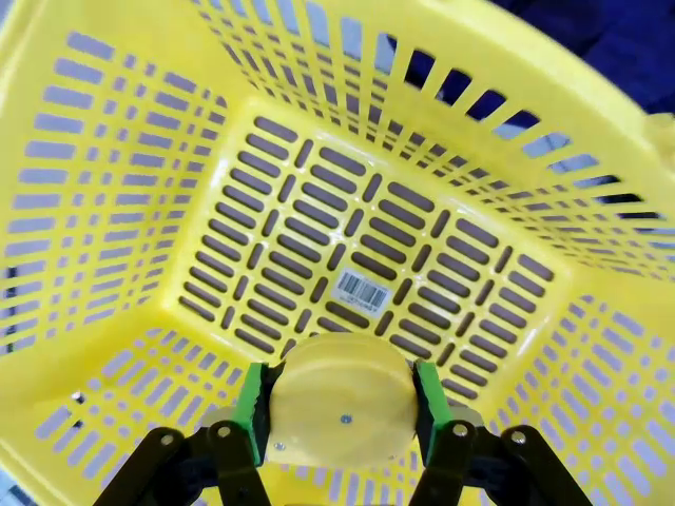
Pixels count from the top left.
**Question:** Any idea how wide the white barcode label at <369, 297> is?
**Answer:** about 2.3 centimeters

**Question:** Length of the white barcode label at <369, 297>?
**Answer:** about 3.9 centimeters

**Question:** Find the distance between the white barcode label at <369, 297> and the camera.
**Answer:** about 27.5 centimeters

